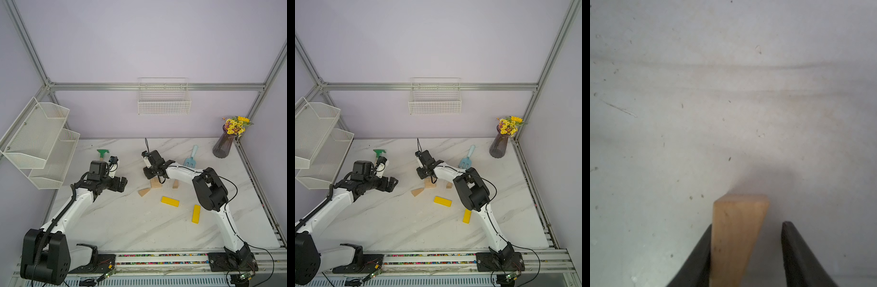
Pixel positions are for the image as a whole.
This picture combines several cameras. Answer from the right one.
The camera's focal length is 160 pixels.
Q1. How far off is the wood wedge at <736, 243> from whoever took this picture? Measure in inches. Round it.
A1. The depth is 3 in.

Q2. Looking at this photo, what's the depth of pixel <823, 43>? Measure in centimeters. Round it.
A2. It's 12 cm away.

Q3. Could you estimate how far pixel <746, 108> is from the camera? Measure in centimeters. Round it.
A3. It's roughly 11 cm from the lens.

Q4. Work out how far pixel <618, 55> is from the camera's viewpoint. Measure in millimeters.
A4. Roughly 133 mm from the viewpoint.

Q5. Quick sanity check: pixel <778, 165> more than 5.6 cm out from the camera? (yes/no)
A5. Yes

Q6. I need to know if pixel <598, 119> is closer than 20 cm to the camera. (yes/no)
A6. Yes

